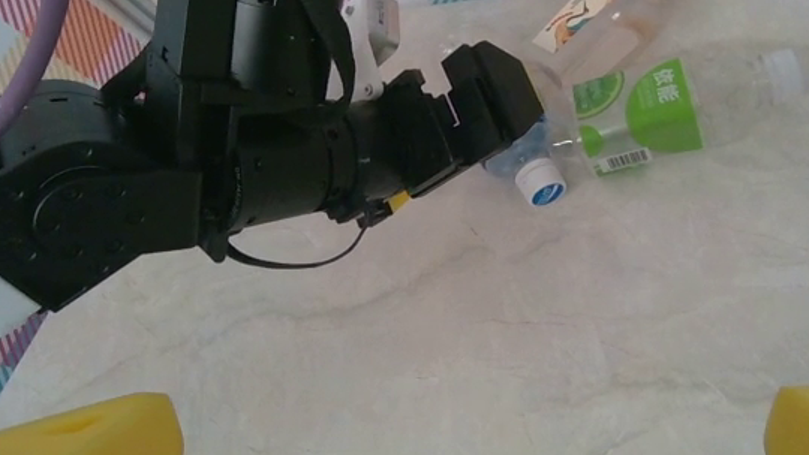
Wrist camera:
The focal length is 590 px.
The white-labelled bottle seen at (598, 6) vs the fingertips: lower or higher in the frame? The white-labelled bottle seen at (598, 6) is higher in the frame.
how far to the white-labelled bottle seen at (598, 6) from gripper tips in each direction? The white-labelled bottle seen at (598, 6) is 0.096 m right, 0.010 m up and 0.379 m forward.
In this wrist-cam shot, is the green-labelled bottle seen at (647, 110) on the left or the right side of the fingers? Should be right.
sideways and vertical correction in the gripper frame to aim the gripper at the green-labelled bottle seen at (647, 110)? The sideways and vertical offset from the gripper's axis to the green-labelled bottle seen at (647, 110) is 0.114 m right and 0.041 m down.
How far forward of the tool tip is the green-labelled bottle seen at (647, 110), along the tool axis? Roughly 0.290 m.
